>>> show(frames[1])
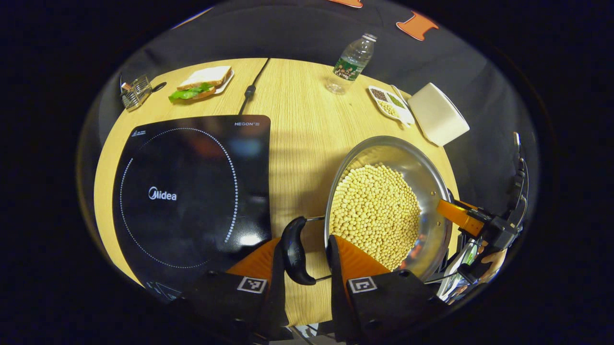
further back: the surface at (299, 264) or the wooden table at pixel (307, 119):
The wooden table at pixel (307, 119)
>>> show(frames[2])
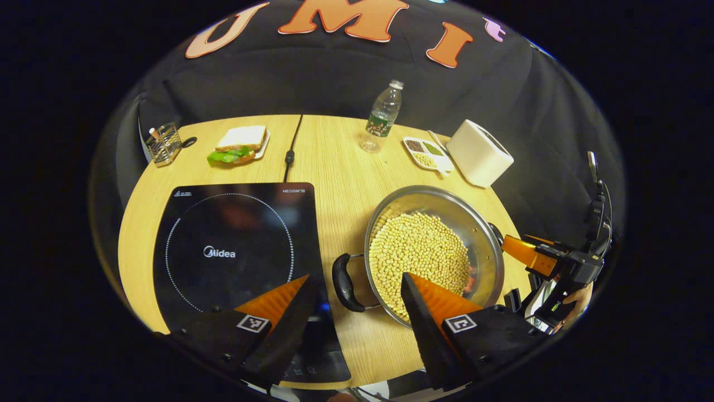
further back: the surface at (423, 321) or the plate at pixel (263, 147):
The plate at pixel (263, 147)
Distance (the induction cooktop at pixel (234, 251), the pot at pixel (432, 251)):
0.31 metres
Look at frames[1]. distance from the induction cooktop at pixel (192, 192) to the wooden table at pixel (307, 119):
0.24 metres
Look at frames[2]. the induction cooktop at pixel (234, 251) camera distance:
0.18 metres
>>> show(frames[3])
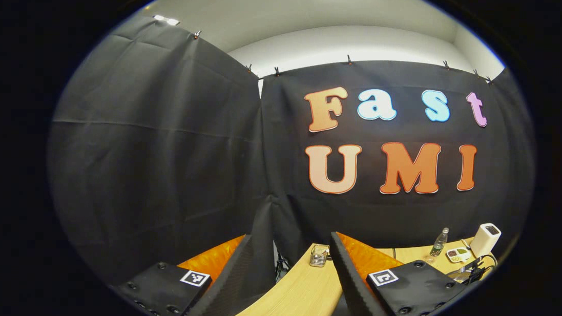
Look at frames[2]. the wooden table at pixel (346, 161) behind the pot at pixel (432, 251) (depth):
0.14 metres
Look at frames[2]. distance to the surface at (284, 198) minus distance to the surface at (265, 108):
-0.19 metres
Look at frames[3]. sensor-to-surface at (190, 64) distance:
0.57 metres
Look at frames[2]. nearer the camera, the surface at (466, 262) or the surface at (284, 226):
The surface at (284, 226)
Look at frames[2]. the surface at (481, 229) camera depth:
0.28 metres
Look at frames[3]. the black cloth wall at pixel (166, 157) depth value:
0.50 metres
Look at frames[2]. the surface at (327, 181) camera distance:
0.37 metres
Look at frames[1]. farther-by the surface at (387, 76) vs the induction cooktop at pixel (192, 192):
0.33 metres
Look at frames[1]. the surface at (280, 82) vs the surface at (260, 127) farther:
The surface at (280, 82)
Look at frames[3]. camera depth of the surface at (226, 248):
0.11 metres
